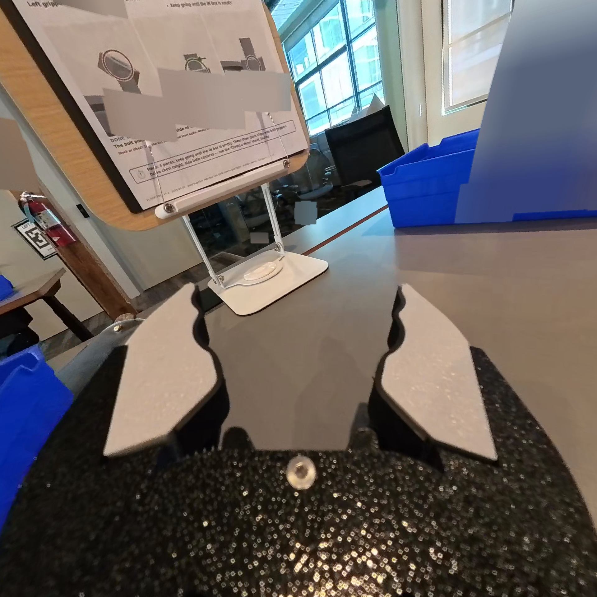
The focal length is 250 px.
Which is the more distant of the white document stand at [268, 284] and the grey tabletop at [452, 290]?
The white document stand.

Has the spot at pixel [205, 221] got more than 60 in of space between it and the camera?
Yes.

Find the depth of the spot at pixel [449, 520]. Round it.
4 cm.

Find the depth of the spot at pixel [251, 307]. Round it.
36 cm.

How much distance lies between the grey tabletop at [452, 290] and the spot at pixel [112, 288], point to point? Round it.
248 cm.

